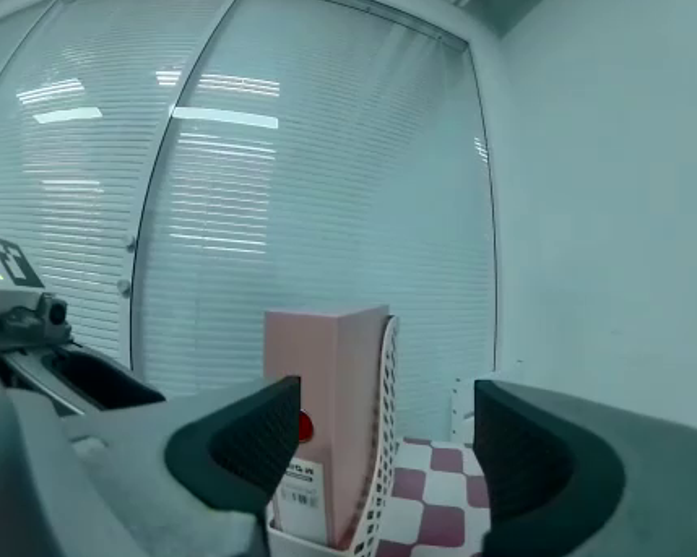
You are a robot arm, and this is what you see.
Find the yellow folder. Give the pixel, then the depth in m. No yellow folder visible.
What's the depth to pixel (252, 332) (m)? 0.609 metres.
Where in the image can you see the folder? (327, 403)
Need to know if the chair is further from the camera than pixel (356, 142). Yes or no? Chair not found.
